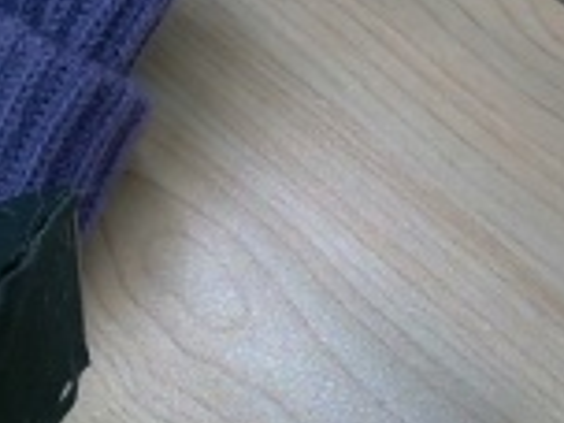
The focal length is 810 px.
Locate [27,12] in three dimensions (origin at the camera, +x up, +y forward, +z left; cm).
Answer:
(3.5, 14.3, 4.5)

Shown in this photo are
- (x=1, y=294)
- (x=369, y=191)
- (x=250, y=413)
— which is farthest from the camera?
(x=369, y=191)

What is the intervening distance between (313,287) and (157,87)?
0.189ft

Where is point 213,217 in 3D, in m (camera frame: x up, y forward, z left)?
(-0.001, 0.157, 0.013)

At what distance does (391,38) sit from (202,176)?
53 mm

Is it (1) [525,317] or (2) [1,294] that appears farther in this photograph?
(1) [525,317]

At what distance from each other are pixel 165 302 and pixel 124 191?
2.6 cm

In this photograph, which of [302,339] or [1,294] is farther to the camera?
[302,339]

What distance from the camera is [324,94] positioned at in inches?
6.71

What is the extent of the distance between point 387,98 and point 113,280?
0.067 m

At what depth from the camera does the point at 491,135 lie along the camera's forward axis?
164 millimetres

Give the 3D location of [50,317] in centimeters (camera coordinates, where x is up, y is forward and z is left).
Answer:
(-1.1, 8.4, 2.4)

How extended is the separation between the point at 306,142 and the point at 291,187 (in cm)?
1.1

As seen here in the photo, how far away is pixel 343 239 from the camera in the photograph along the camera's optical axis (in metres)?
0.154

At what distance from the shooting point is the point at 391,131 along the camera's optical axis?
0.165 m

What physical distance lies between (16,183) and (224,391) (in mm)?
49

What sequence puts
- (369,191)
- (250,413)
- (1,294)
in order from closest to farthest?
1. (1,294)
2. (250,413)
3. (369,191)

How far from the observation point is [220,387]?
0.141 metres

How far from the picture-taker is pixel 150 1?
0.146 metres

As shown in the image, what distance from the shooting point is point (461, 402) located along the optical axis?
13.8 centimetres

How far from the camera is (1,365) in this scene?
73mm

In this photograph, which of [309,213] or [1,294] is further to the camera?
[309,213]

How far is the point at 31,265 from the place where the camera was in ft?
0.260
